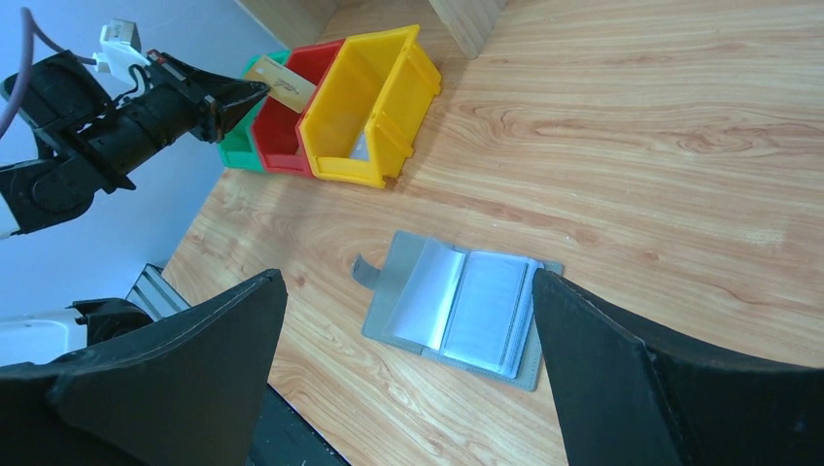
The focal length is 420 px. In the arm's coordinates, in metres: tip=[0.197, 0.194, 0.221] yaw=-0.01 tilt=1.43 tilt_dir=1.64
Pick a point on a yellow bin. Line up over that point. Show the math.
Yellow bin: at (344, 112)
Going straight down, the gripper lands at: (556, 379)
Gap right in the image ≈ -0.195 m
Gap up in the image ≈ 0.342 m
Image right, in the arm's axes = (cos(yaw), sin(yaw)) = (cos(-0.01), sin(-0.01)) = (1.000, -0.010)
Image up, in the arm's axes = (-sin(yaw), cos(yaw)) = (0.010, 1.000)
Move = gap right × image right + gap up × image up = -0.195 × (1.000, -0.010) + 0.342 × (0.010, 1.000) = (-0.192, 0.344) m
Goal = tip + move = (0.197, 0.194) + (-0.192, 0.344) = (0.005, 0.538) m
Length of the move = √((-0.192)² + 0.344²) = 0.394 m
Lined up before the move (within 0.02 m)? 0.394 ≥ 0.02, so no
